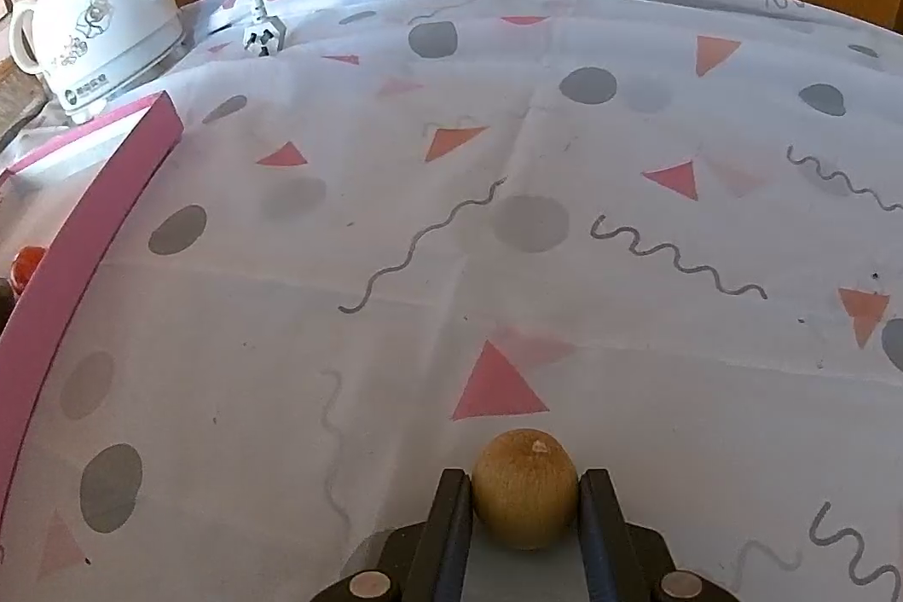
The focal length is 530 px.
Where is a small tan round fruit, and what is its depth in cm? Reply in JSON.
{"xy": [523, 471], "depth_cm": 11.3}
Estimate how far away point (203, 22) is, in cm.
38.4
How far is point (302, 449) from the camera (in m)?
0.135
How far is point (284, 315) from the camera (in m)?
0.165
